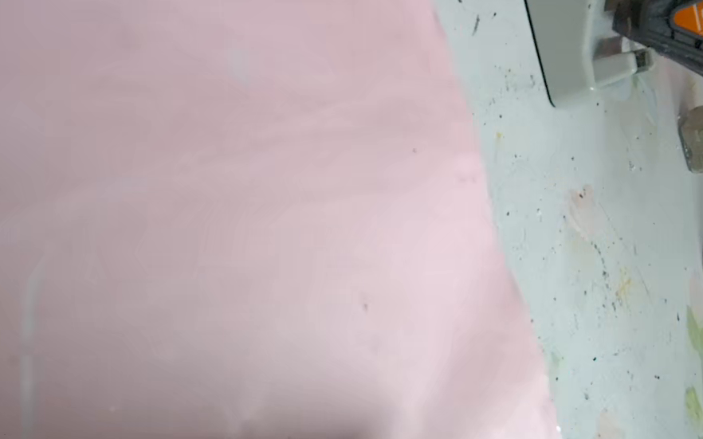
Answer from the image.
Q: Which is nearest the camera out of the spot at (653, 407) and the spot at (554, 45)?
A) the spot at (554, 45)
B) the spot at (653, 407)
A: A)
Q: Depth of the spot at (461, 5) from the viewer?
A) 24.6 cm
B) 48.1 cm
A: A)
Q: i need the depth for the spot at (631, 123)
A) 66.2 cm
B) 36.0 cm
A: B)
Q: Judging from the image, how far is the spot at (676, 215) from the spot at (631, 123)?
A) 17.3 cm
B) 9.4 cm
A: B)
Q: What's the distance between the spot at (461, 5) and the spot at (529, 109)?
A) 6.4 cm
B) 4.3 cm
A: A)
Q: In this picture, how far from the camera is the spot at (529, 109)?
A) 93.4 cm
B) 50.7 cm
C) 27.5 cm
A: C)
